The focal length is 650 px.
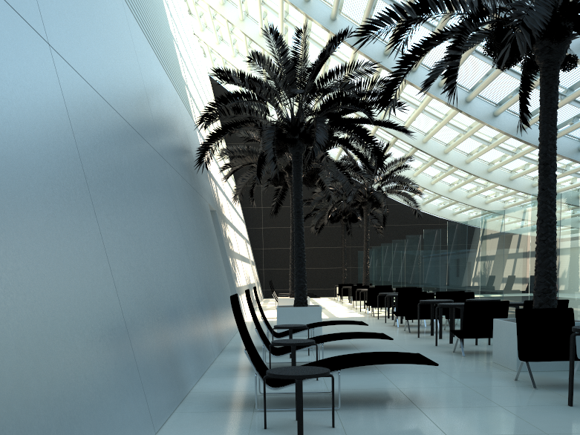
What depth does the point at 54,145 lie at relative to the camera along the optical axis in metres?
4.86

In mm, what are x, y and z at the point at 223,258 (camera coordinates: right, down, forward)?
(-1885, 1165, 18602)

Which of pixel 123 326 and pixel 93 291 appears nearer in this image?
pixel 93 291

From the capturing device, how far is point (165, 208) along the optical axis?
9391 mm

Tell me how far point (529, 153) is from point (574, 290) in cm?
1446

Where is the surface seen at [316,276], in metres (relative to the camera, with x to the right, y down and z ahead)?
(1.62, 3.54, 39.34)

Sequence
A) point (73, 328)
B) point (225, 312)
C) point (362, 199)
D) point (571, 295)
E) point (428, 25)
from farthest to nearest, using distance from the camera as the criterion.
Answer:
point (362, 199) → point (428, 25) → point (225, 312) → point (571, 295) → point (73, 328)

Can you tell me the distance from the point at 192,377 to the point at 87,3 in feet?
14.3

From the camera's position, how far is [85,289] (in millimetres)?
4538

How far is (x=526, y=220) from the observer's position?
13092 mm

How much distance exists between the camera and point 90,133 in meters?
6.08

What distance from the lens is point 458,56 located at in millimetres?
8378

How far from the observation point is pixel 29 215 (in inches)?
154

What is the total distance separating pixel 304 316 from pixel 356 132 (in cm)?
414

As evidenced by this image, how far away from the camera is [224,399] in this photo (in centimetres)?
682

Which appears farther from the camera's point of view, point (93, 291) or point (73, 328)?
point (93, 291)

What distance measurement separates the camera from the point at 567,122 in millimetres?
20397

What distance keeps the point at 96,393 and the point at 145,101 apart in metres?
6.91

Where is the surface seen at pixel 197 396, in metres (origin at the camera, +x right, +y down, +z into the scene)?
(-1.04, 1.99, 7.07)

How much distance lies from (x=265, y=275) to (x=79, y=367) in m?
35.4

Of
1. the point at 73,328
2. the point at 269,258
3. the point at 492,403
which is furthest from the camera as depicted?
the point at 269,258

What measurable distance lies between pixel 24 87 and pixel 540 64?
7.19 metres

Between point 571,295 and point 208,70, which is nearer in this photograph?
point 571,295
